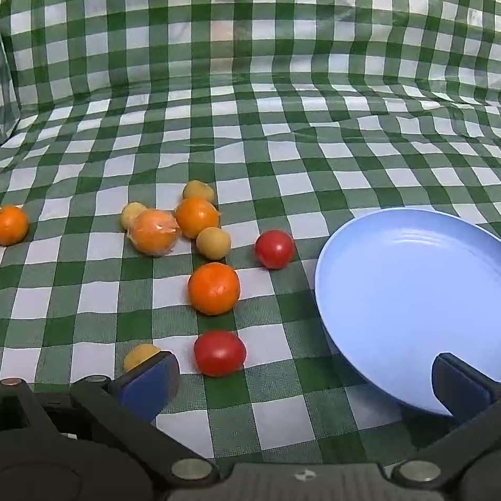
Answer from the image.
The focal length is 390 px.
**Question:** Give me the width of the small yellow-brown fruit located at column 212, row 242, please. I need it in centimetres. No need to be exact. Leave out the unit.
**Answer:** 3

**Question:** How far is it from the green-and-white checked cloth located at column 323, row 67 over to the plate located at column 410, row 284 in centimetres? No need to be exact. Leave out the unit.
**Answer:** 42

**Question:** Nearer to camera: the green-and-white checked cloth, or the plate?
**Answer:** plate

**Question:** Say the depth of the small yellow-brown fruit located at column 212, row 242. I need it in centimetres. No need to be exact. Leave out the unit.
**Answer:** 31

